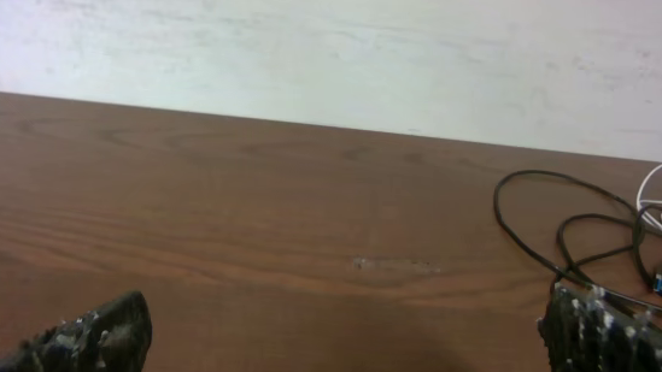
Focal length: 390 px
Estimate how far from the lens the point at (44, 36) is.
577 mm.

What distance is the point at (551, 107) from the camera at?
582 mm.

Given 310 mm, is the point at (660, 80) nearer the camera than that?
No.

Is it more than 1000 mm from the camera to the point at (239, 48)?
No.

